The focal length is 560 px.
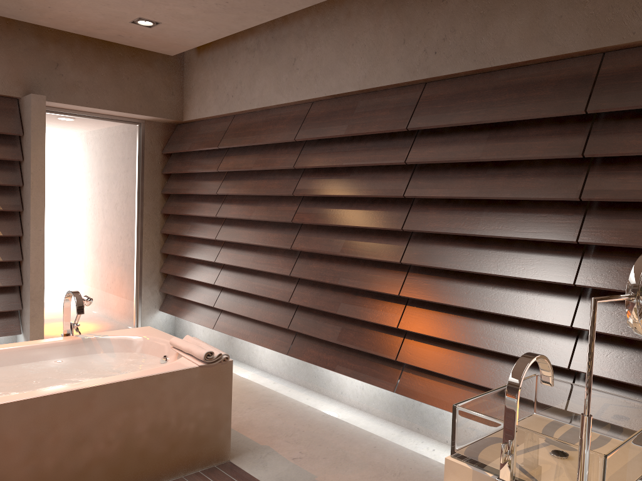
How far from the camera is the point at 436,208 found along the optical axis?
307cm

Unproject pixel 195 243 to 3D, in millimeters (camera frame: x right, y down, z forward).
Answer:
(-1126, 31, 4979)

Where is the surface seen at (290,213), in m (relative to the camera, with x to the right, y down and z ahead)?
(-0.22, -0.19, 3.94)

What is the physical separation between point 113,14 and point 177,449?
9.39 feet

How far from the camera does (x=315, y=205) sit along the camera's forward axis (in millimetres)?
3804

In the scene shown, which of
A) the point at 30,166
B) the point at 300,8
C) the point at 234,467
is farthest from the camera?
the point at 30,166

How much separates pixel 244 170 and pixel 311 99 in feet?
3.06

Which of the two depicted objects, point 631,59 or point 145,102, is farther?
point 145,102

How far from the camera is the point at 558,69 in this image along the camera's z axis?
8.61 feet

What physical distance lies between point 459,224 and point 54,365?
2.18 meters

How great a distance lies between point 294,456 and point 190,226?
2721mm

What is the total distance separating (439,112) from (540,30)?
63 cm

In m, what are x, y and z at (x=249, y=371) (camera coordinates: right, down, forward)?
(-0.56, 1.04, 4.41)

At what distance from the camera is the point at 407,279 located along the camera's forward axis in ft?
10.5

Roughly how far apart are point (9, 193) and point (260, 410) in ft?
8.38

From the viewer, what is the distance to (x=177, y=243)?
5197 mm

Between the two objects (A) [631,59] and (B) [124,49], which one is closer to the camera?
(A) [631,59]

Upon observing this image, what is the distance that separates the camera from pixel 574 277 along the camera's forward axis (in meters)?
2.47

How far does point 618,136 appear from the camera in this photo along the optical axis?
235 centimetres

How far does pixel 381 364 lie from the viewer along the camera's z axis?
338 cm

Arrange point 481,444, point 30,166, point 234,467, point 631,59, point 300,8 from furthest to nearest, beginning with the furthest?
point 30,166, point 300,8, point 234,467, point 631,59, point 481,444

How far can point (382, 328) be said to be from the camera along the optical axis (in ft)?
11.1

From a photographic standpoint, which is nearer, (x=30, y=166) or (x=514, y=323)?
(x=514, y=323)
